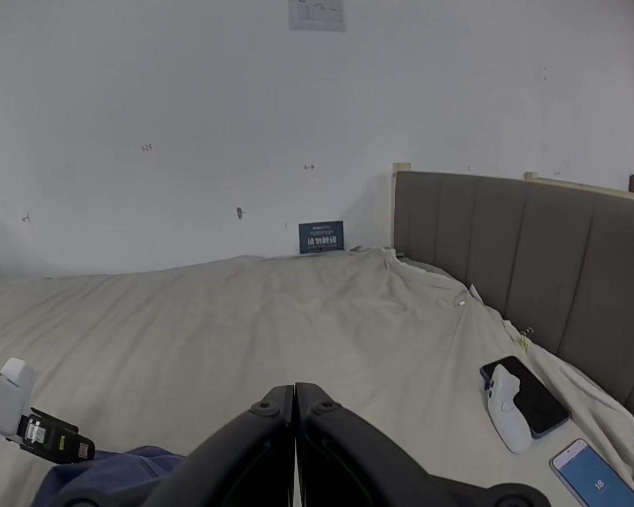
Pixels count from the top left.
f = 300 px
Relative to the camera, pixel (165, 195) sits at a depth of 103cm.
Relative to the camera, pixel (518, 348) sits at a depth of 46cm.
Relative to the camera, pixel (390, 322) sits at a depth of 61cm.
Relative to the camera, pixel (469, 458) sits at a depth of 29cm.
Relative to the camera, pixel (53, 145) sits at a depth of 86cm.
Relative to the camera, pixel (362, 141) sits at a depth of 113cm.
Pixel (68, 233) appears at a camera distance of 97cm.
